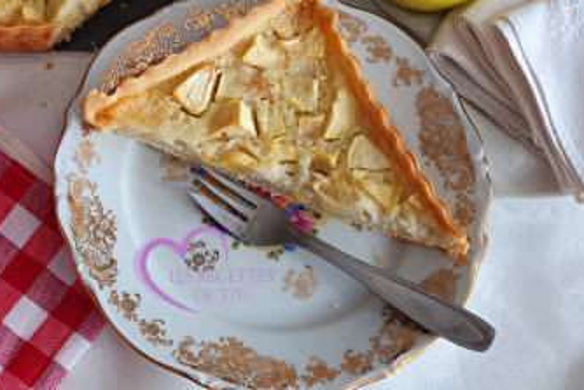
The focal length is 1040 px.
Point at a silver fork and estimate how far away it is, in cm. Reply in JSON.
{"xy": [373, 278], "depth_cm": 48.4}
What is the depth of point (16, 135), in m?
0.527
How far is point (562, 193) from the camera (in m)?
0.532
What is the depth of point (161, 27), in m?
0.525
